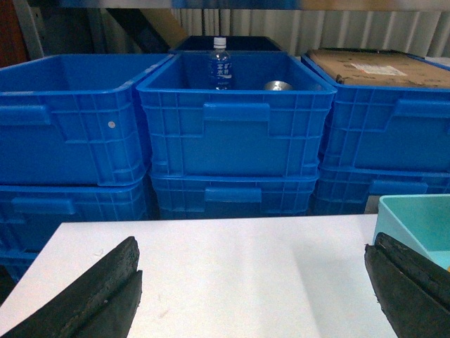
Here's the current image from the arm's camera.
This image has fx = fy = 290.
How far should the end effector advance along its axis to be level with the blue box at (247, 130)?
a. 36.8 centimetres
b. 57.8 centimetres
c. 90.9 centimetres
a
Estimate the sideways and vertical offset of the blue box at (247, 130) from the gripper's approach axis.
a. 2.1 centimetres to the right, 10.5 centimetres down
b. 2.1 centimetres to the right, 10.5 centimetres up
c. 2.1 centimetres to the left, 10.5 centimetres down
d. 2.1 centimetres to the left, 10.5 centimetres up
a
